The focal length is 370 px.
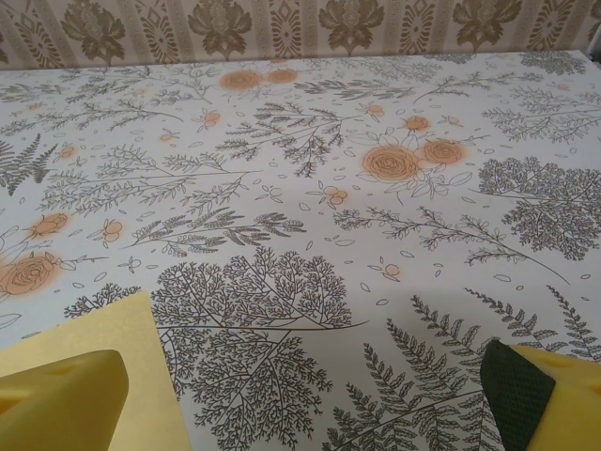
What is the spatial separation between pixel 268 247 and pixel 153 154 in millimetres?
135

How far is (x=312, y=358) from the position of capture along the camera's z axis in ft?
0.574

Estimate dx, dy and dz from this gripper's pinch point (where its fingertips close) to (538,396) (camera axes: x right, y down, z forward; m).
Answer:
(0.047, -0.001, -0.019)

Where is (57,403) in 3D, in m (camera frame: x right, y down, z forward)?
(-0.046, 0.034, 0.068)

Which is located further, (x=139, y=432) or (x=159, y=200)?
(x=159, y=200)

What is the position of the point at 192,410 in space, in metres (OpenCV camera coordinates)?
(-0.049, 0.082, 0.161)

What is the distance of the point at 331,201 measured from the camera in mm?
244

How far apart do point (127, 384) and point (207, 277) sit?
11.4 cm

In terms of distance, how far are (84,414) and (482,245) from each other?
0.207 meters

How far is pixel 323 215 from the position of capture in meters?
0.235

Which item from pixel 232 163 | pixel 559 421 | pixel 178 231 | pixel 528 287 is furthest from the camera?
pixel 232 163

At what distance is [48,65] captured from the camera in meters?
0.433

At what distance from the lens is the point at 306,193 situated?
25.0cm

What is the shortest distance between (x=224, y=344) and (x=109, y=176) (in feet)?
0.552

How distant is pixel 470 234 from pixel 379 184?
67mm

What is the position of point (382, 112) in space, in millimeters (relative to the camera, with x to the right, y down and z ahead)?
(68, -96, 312)

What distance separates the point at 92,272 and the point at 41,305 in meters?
0.030

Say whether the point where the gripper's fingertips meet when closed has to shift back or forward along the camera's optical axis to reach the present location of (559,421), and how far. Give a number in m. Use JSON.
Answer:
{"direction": "back", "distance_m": 0.024}

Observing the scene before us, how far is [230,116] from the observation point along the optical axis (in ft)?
1.035

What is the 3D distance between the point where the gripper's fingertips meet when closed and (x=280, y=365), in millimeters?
86

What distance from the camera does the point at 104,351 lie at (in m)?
0.086

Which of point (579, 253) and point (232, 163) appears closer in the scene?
point (579, 253)

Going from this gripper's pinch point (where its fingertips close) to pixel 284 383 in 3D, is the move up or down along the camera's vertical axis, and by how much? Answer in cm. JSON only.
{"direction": "down", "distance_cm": 3.7}

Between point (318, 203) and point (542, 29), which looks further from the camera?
point (542, 29)

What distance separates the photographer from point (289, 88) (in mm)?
342

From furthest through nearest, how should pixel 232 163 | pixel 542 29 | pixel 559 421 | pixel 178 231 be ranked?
pixel 542 29 > pixel 232 163 > pixel 178 231 > pixel 559 421

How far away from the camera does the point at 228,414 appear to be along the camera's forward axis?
160mm
